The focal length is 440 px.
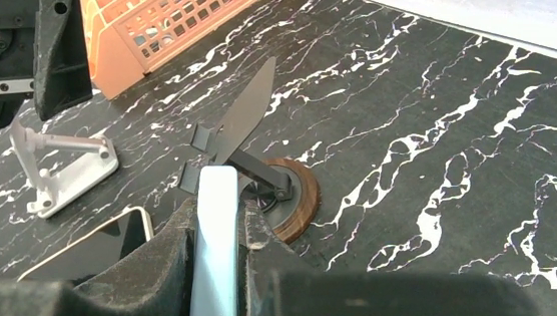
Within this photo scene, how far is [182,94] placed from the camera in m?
0.544

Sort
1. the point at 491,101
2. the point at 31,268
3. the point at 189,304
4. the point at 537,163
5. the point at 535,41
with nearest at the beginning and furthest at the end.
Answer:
the point at 189,304
the point at 537,163
the point at 491,101
the point at 535,41
the point at 31,268

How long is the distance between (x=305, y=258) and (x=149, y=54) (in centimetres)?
41.8

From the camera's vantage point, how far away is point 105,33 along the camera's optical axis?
562mm

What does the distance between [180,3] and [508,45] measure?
409mm

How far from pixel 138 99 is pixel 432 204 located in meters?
0.419

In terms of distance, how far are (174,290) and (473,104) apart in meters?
0.335

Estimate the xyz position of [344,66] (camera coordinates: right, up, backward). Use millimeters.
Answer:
(66, 94, -454)

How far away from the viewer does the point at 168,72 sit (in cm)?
59.8

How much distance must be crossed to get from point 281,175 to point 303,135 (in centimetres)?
7.4

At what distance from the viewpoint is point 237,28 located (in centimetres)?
60.5

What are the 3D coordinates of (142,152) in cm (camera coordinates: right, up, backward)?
(-15.8, 0.6, -49.2)

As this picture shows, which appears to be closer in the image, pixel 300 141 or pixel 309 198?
pixel 309 198

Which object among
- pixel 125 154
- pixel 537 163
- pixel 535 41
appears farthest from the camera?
pixel 125 154

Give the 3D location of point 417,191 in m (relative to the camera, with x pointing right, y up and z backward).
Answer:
(0.099, -0.024, -0.323)

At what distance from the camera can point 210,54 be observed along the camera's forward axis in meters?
0.586

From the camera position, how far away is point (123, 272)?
0.081 meters

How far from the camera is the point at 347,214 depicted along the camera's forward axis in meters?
0.332

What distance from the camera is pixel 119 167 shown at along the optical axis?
49.1 cm

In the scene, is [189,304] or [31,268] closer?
[189,304]

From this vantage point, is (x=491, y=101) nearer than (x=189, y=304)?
No

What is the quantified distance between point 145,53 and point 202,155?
0.246m

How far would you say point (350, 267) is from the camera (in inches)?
11.91
